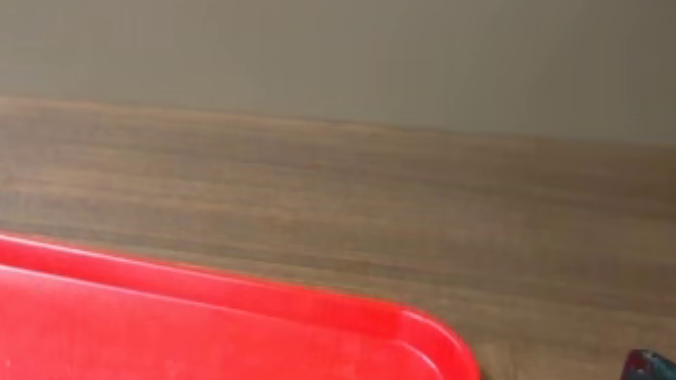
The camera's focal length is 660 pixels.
Operator: What's the distance from my viewpoint to pixel (568, 113) (centimetres)?
Robot: 61.8 cm.
Operator: What's the distance from my viewpoint to pixel (642, 170) (centimetres)?
Robot: 58.0 cm.
Operator: What's the distance from my viewpoint to pixel (438, 27) (centimetres)?
Robot: 58.8 cm.
Operator: What's the distance from my viewpoint to pixel (372, 182) (centimetres)?
Robot: 53.3 cm.
Operator: What's the distance from my viewpoint to pixel (540, 197) (centimetres)?
Robot: 53.0 cm.
Operator: What's the distance from my viewpoint to pixel (192, 154) (centimetres)?
Robot: 55.8 cm.
Operator: Depth to pixel (60, 54), please. Report lengths in centimetres.
Robot: 62.6 cm.
